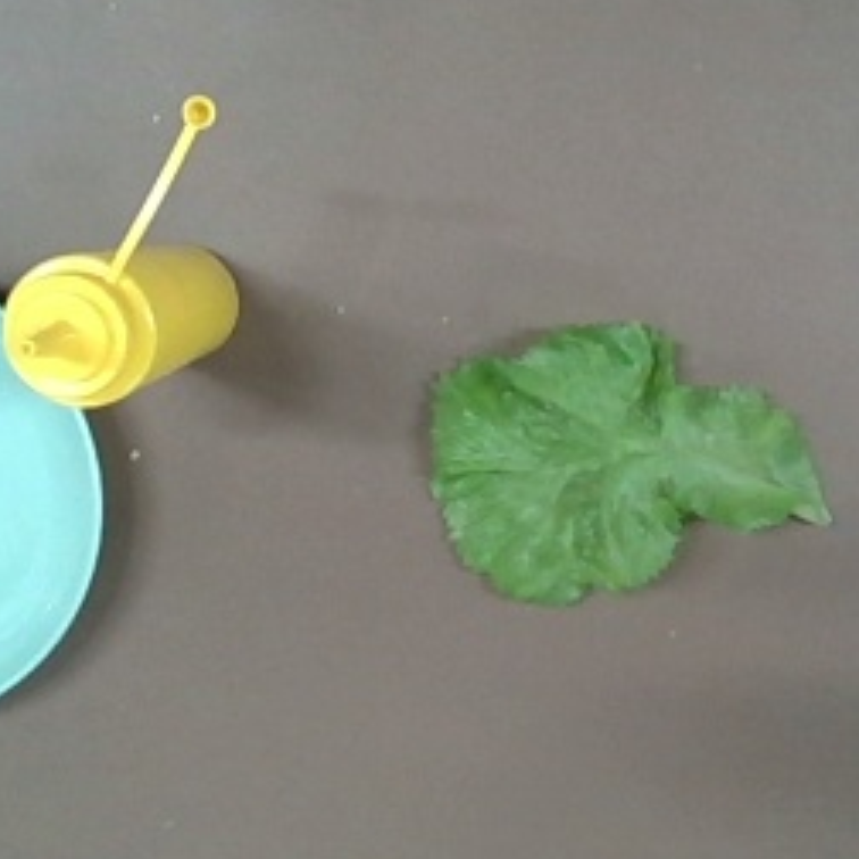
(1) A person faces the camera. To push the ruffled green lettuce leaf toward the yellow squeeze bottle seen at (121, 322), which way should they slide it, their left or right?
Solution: Right.
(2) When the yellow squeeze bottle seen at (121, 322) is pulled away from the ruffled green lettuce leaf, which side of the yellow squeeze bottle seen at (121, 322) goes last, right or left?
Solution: Right.
